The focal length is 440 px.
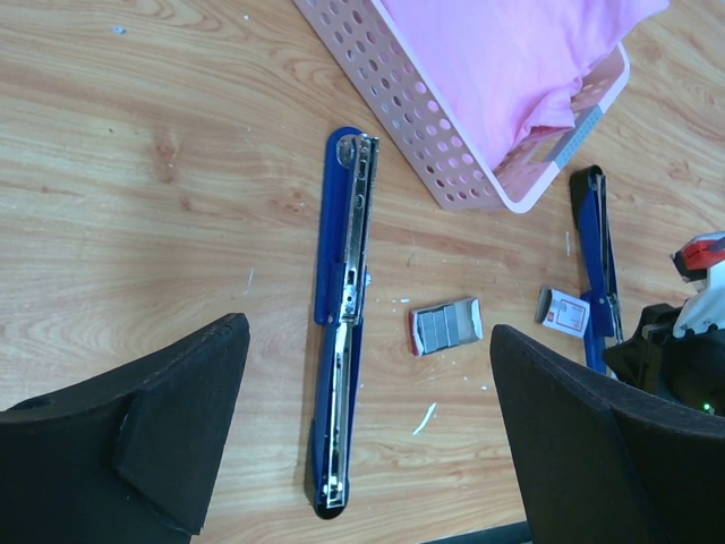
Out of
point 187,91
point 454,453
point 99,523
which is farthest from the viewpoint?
point 454,453

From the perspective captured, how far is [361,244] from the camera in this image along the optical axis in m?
0.327

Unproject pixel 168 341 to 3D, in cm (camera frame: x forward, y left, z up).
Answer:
(28.7, 13.1, -4.3)

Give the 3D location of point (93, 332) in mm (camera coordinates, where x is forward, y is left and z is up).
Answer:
(267, 168, -34)

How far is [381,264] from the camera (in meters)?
0.365

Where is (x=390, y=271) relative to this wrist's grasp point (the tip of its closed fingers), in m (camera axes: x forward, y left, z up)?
(0.221, -0.018, 0.022)

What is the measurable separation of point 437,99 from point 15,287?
277mm

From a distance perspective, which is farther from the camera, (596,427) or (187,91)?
(187,91)

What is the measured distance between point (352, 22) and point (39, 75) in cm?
19.2

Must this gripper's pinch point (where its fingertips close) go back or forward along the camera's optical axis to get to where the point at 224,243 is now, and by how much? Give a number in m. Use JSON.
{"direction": "forward", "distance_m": 0.155}

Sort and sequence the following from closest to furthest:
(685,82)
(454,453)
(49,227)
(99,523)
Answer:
(99,523)
(49,227)
(454,453)
(685,82)

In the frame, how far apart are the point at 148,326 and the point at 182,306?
24 mm

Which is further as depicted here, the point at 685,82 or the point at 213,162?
the point at 685,82

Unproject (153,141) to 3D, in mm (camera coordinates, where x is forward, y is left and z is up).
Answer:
(281, 138, 86)

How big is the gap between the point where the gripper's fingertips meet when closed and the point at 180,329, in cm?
18.9

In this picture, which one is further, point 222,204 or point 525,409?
point 222,204

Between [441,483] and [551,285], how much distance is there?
23.0cm

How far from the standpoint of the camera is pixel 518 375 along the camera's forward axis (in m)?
0.122

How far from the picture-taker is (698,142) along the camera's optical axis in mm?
619

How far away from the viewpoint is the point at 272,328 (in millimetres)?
321

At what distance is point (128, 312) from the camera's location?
27.6cm

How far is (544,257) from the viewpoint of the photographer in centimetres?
46.3

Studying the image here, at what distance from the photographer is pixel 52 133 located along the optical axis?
25.5 cm

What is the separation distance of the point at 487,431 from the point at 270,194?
299mm

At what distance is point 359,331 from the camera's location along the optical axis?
328 mm

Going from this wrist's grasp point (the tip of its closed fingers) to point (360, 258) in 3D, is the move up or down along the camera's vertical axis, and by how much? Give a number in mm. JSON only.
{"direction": "up", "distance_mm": 31}

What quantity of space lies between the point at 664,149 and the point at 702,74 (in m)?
0.156
